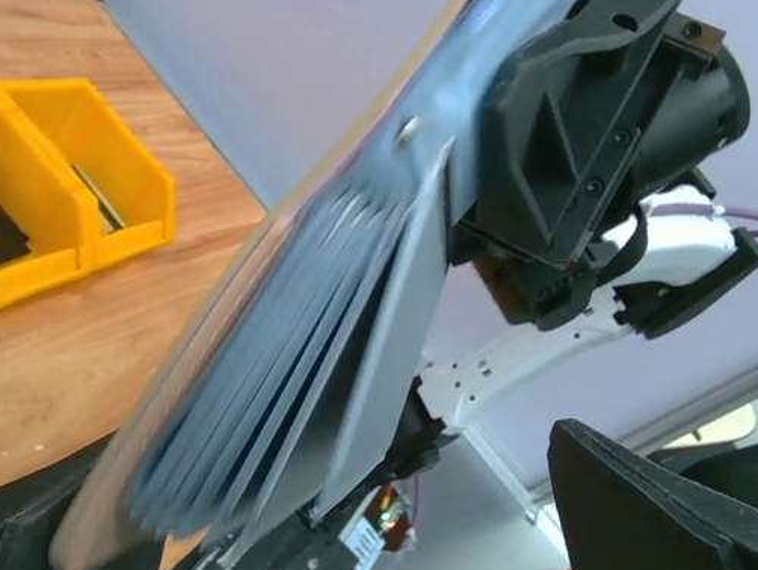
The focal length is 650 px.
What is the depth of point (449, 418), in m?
0.610
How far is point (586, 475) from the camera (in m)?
0.115
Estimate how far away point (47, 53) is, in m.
0.769
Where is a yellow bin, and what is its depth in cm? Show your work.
Pixel: (100, 148)
Edges: (53, 80), (149, 248)
Apparent size = sqrt((149 - 53)^2 + (248 - 80)^2) = 193 px
True size ≈ 18.4 cm
Distance = focal length * true size / apparent size = 650 * 18.4 / 193 = 62.0 cm
